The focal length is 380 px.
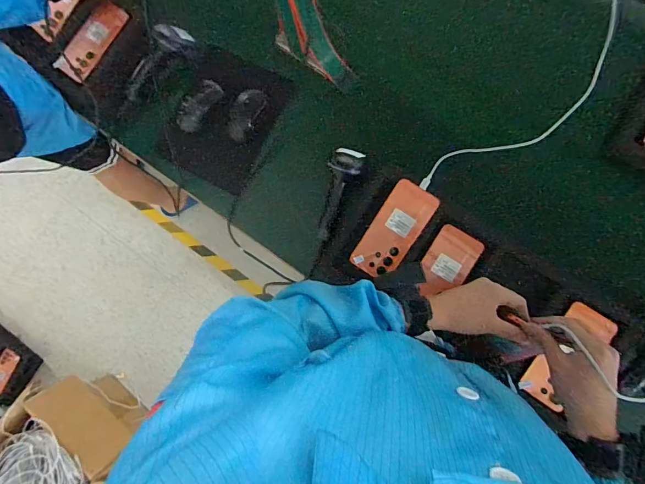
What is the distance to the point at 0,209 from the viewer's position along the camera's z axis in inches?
60.78

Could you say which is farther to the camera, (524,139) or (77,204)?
(77,204)

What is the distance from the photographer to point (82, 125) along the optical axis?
2.739 feet

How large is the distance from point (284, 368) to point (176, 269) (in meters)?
1.27

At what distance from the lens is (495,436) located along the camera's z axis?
306mm

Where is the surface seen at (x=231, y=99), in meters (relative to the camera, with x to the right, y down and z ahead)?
(-0.174, -0.273, 0.737)

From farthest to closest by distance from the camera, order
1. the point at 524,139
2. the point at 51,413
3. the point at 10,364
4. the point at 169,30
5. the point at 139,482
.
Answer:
the point at 10,364
the point at 51,413
the point at 169,30
the point at 524,139
the point at 139,482

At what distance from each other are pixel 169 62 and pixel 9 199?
49.79 inches

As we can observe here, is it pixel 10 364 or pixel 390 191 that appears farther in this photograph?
pixel 10 364

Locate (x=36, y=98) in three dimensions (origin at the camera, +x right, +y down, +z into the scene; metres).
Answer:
(-0.548, -0.274, 0.734)

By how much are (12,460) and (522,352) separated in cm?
131.6

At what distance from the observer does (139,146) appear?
30.62 inches

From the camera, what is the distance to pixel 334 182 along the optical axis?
68.2 centimetres

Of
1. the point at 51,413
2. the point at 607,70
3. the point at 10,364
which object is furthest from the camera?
the point at 10,364

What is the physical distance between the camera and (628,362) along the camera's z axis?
2.068 ft

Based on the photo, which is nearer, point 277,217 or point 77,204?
point 277,217

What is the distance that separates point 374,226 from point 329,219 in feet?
0.27

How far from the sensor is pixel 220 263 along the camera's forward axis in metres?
1.44

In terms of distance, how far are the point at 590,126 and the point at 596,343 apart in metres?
0.43

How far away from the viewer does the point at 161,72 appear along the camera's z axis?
0.74 meters

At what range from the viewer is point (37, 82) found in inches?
28.80

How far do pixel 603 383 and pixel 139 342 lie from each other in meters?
1.43

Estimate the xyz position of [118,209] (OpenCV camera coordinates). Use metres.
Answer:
(-0.785, -0.124, 1.475)
